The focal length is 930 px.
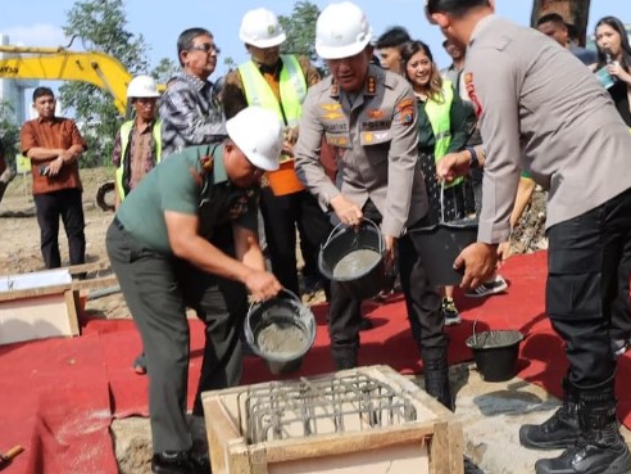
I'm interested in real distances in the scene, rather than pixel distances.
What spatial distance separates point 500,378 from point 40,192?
4.46 metres

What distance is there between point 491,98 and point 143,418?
2383 millimetres

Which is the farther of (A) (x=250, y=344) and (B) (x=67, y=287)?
(B) (x=67, y=287)

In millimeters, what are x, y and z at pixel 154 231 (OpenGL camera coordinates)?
(-622, 20, -3632)

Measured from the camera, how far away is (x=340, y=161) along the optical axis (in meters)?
4.23

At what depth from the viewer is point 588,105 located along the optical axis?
10.5 ft

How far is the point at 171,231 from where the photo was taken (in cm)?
350

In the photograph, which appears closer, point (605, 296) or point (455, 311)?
point (605, 296)

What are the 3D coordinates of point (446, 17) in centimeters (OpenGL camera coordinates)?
(46, 77, -323)

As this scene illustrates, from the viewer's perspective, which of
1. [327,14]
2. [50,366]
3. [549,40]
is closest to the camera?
[549,40]

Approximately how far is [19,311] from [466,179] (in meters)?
2.94

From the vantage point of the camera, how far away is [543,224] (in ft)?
25.5

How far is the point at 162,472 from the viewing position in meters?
3.75

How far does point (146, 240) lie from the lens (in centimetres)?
365

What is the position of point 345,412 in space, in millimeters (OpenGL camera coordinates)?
(102, -590, -3130)

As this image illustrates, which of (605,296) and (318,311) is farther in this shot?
(318,311)

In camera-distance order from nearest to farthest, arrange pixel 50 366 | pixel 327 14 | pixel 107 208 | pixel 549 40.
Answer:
pixel 549 40 < pixel 327 14 < pixel 50 366 < pixel 107 208

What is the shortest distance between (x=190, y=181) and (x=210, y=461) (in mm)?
1041

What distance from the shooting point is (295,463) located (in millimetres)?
2870

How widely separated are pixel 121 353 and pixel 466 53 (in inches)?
120

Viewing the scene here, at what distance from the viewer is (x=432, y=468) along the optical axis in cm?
295

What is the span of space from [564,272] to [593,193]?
0.30 m

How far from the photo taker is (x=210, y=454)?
3.37 meters
